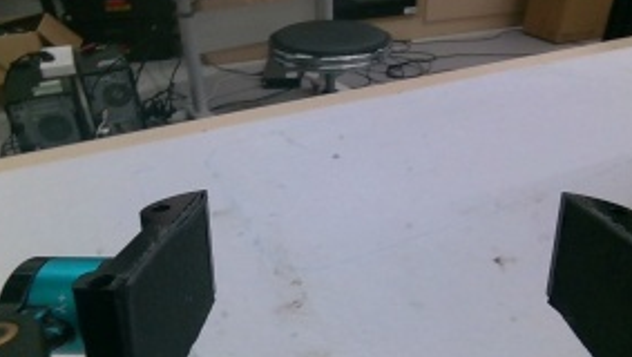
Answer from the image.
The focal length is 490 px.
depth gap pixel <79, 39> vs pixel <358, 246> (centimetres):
214.8
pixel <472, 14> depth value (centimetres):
300.7
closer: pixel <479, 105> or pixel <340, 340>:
pixel <340, 340>
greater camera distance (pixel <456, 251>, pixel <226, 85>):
pixel <226, 85>
